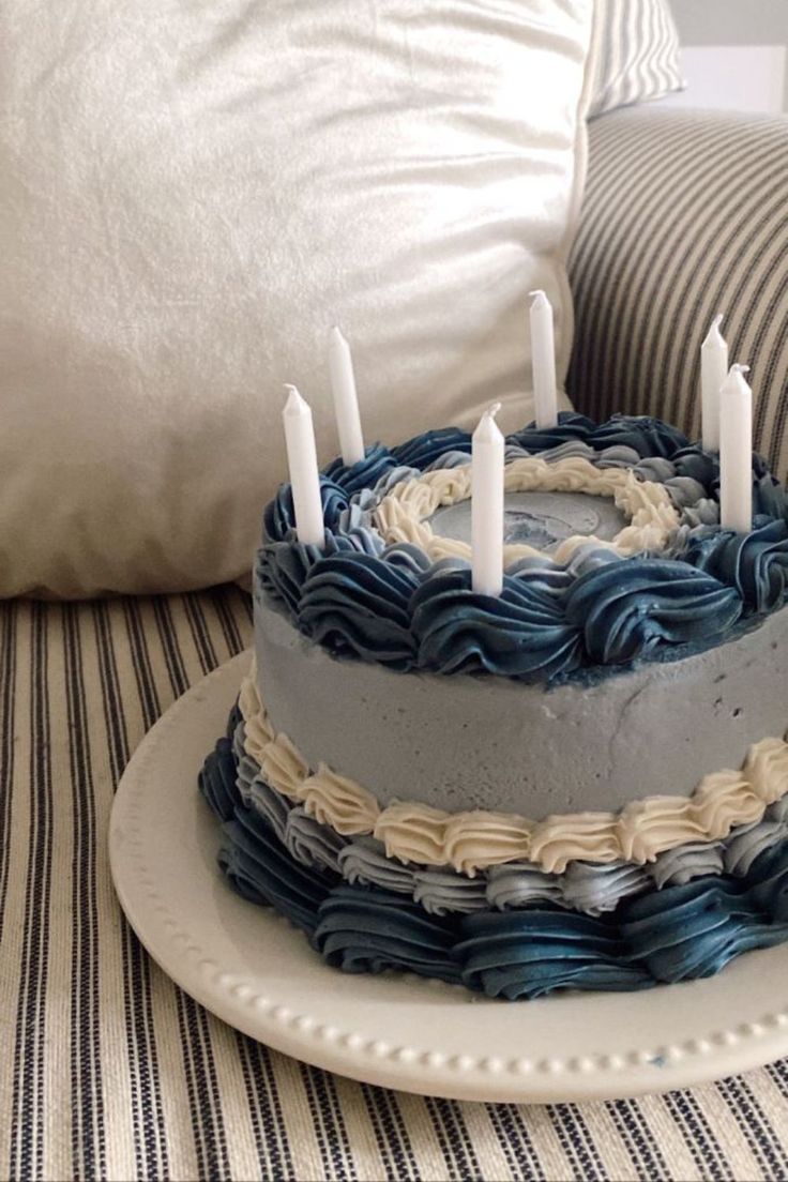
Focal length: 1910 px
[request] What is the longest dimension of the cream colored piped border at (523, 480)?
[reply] 10.3 cm
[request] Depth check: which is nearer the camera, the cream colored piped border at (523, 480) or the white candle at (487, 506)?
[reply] the white candle
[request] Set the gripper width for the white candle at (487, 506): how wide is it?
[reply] 0.9 cm
